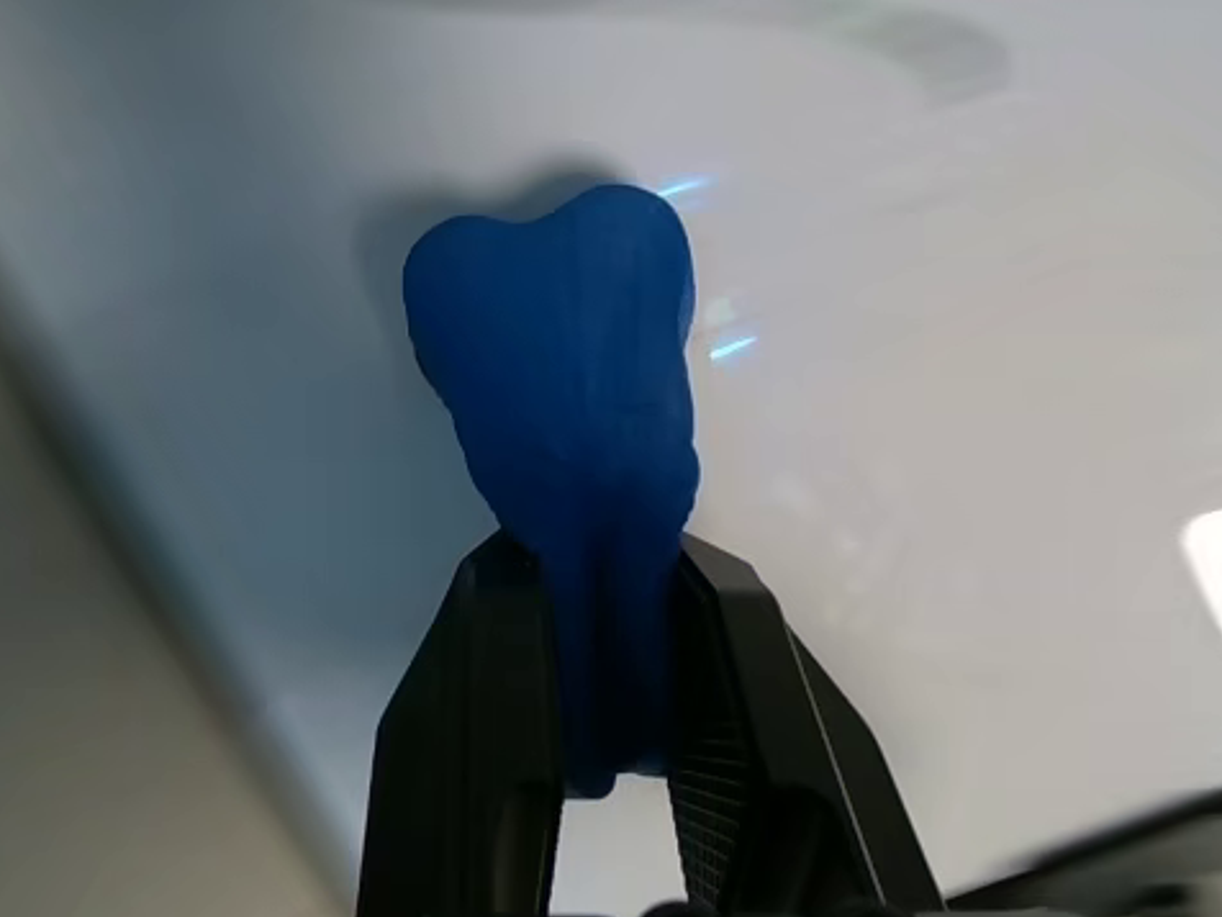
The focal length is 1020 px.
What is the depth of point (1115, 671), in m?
0.184
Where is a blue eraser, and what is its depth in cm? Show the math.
Location: (548, 322)
Edges: (534, 222), (654, 771)
Span in pixels = sqrt((654 - 534)^2 + (771 - 222)^2) = 562 px
Actual span: about 6.9 cm
Depth = focal length * actual span / span in pixels = 1020 * 6.9 / 562 = 12.5 cm
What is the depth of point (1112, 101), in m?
0.147
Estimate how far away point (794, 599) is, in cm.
17.6
